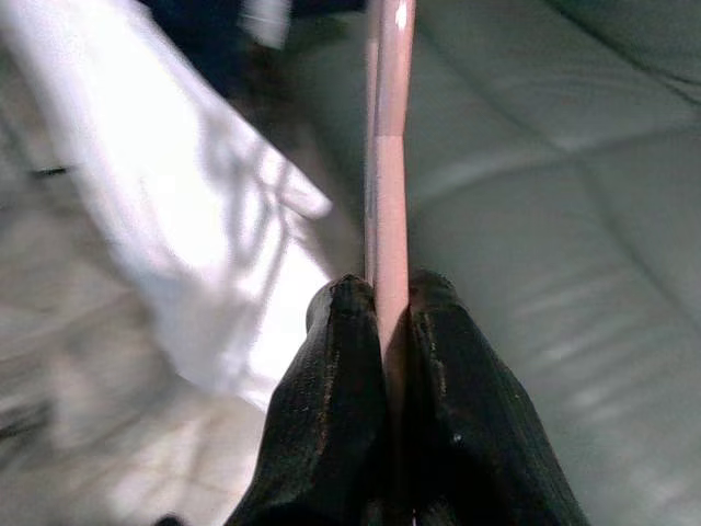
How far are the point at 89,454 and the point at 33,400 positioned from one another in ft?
0.492

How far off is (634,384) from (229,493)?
638 millimetres

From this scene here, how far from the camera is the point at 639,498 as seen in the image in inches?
14.01

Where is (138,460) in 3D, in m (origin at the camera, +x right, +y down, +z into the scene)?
(-0.372, 0.356, 0.762)

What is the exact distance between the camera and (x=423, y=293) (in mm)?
78

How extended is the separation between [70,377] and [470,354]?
94.8 cm

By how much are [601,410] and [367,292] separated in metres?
0.399

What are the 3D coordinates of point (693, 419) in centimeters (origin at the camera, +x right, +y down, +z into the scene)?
(30.1, 14.2, 38.3)

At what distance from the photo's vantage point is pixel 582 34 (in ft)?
2.697

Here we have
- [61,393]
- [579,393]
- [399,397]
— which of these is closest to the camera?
[399,397]

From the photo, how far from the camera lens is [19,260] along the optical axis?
93.7 centimetres

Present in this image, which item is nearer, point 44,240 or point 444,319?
point 444,319

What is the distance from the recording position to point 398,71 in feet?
0.277

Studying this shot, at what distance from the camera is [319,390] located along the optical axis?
0.059 metres

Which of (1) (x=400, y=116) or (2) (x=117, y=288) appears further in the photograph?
(2) (x=117, y=288)

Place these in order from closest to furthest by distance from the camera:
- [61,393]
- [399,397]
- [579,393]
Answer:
[399,397] < [579,393] < [61,393]

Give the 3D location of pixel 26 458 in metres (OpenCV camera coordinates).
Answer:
(-0.569, 0.354, 0.765)

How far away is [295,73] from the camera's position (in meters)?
0.782

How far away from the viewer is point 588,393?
1.296ft

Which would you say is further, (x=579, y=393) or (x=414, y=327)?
(x=579, y=393)

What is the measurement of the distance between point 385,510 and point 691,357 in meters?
0.486

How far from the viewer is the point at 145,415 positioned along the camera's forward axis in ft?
2.593

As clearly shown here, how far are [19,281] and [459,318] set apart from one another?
109.8cm
